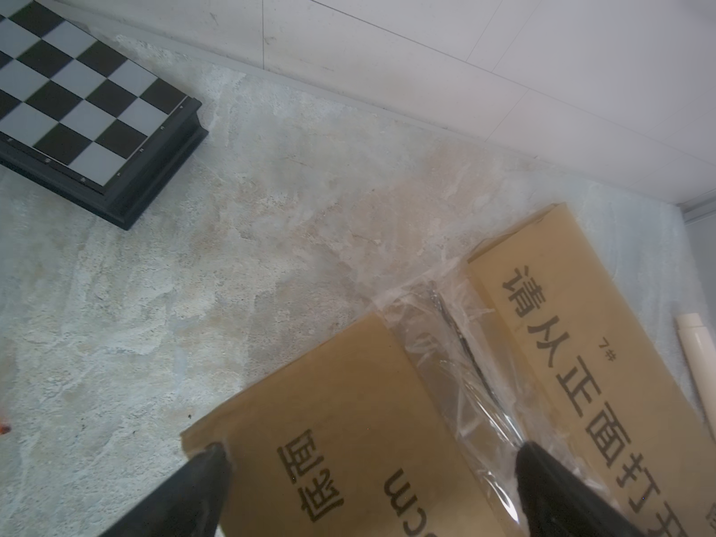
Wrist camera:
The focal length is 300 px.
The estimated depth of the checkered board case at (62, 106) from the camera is 10.4 in.
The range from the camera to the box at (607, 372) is 5.3 in.
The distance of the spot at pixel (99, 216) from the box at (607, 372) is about 15.1 in.
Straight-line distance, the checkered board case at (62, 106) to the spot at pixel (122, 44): 4.7 in.
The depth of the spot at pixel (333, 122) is 15.0 in.
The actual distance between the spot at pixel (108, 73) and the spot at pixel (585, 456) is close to 16.7 in.
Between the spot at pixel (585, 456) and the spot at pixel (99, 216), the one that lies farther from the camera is the spot at pixel (99, 216).
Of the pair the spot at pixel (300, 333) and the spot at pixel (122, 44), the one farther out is the spot at pixel (122, 44).
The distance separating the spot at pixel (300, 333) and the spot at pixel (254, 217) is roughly 4.8 in.
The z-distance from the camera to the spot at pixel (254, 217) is 12.4 in.
